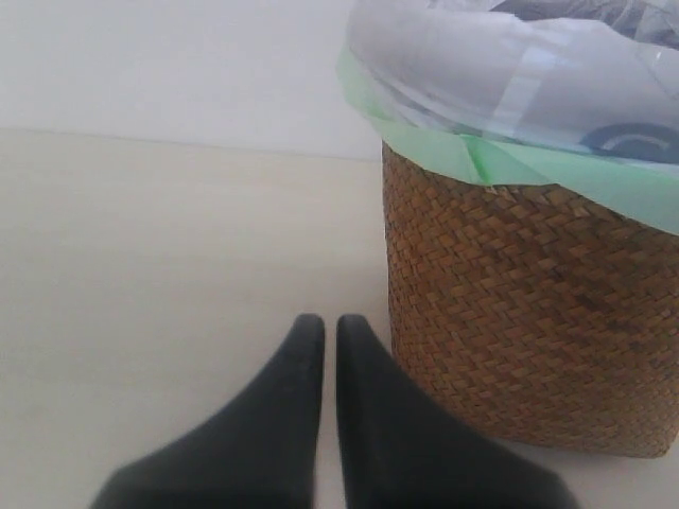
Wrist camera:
The surface at (434, 426) appears at a camera distance of 3.0 inches.
From the lens, the wastebasket near (529, 318) is about 9.8 inches away.
Depth comparison of the surface at (54, 210) and the surface at (571, 280): the farther is the surface at (54, 210).
Taking depth into account, the surface at (453, 460) and the wastebasket near (529, 318) are 8.0 inches apart.
Along the camera's viewing axis, the surface at (245, 351) is 14.7 inches out.
Comparing the surface at (453, 460) and the surface at (411, 237), the more distant object is the surface at (411, 237).
A straight line from the surface at (411, 237) to the surface at (571, 280) would be 3.3 inches long.
